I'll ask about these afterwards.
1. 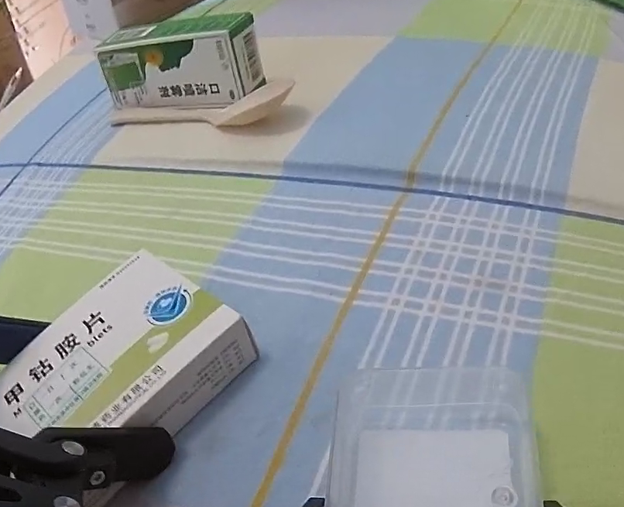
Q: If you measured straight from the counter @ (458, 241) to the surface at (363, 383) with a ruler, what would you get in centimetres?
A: about 11.0 centimeters
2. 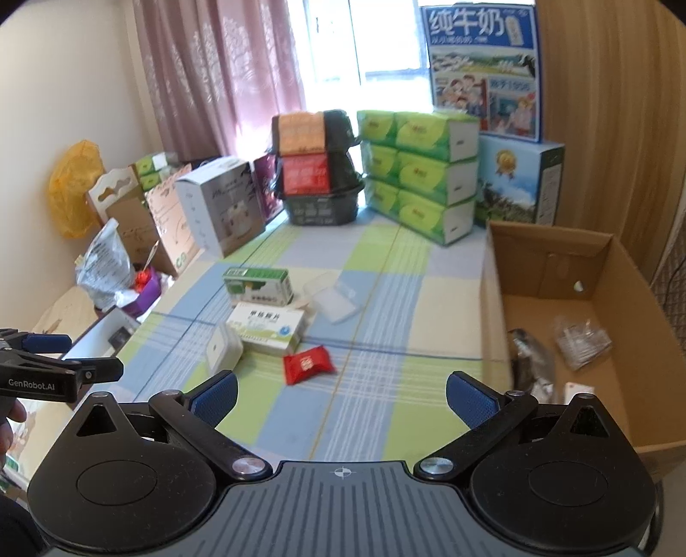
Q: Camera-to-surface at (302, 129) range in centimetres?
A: about 58.9 centimeters
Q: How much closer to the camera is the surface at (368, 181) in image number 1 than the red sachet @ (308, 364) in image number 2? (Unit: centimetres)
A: 12.0 centimeters
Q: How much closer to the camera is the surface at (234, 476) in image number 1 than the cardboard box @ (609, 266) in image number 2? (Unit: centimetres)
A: 17.4 centimeters
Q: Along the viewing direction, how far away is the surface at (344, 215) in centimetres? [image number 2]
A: about 70.0 centimeters
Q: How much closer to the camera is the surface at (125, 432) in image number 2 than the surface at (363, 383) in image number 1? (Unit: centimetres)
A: 9.5 centimeters
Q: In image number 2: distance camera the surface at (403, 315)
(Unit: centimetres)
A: about 47.8 centimeters
